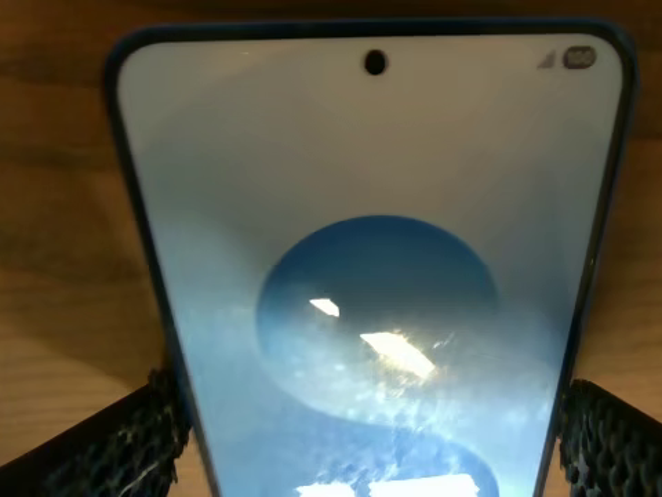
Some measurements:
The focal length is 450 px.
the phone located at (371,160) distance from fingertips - 55 mm
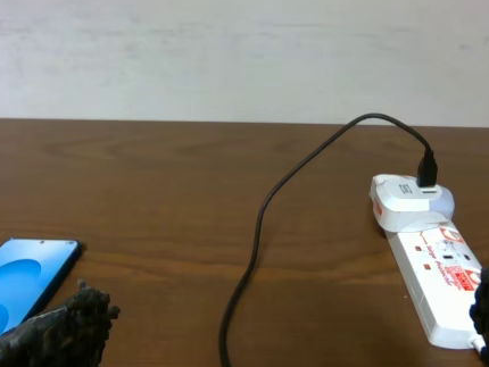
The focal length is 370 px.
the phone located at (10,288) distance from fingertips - 299 mm
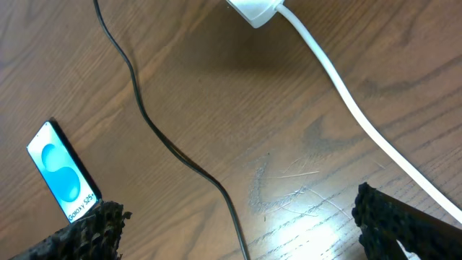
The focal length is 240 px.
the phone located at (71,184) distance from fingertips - 354 mm
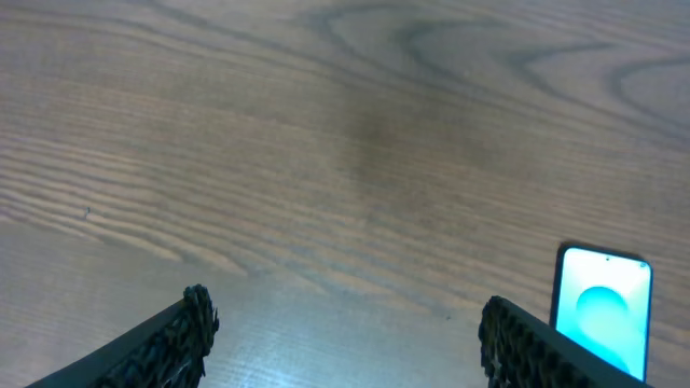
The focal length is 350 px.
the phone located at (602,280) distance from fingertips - 292 mm
